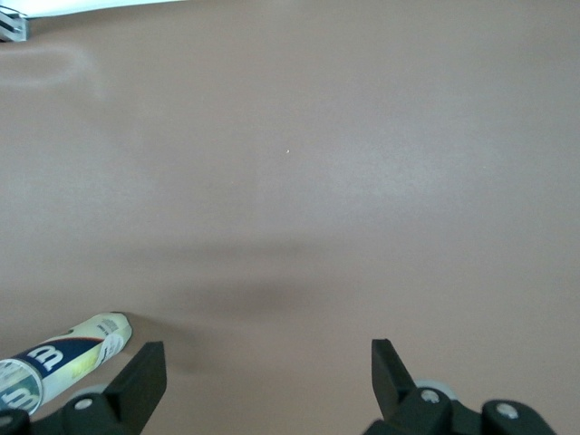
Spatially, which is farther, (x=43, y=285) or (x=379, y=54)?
(x=43, y=285)

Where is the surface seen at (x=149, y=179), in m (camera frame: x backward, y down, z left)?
(-0.607, -0.068, 0.248)

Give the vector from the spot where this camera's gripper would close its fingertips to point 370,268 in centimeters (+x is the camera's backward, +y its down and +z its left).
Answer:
(-41.0, 2.2, -13.8)

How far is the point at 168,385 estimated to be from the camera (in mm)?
616

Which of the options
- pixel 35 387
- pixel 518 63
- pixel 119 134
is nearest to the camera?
pixel 35 387

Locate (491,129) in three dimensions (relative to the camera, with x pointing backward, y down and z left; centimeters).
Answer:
(-54.7, -14.1, -31.4)

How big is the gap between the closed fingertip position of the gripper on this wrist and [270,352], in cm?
46.3

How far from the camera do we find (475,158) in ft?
1.809

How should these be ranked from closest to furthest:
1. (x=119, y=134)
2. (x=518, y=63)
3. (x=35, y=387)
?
(x=35, y=387) < (x=518, y=63) < (x=119, y=134)

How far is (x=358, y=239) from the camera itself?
22.61 inches

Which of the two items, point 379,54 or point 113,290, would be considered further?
point 113,290

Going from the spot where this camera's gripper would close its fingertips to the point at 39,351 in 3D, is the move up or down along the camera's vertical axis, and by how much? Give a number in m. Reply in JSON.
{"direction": "down", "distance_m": 0.106}

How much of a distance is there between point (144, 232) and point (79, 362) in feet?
0.737

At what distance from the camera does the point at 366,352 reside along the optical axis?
0.579 meters

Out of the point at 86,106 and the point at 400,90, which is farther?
the point at 86,106

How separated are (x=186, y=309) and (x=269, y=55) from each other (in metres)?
0.453

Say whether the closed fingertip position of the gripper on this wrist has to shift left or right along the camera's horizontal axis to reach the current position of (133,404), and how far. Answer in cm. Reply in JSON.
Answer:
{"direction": "left", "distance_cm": 4.4}

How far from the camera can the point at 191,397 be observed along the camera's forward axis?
0.612m

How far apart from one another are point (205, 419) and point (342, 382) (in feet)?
0.821

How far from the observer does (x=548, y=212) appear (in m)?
0.542

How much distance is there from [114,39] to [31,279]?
456mm

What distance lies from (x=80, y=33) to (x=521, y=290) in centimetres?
86.0

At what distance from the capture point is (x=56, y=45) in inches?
24.24

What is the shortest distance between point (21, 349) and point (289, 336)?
49.8cm

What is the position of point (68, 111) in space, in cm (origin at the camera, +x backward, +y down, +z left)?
(-61.7, -19.2, 39.8)

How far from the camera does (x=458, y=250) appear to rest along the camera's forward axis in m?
0.559

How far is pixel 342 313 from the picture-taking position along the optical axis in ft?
1.906
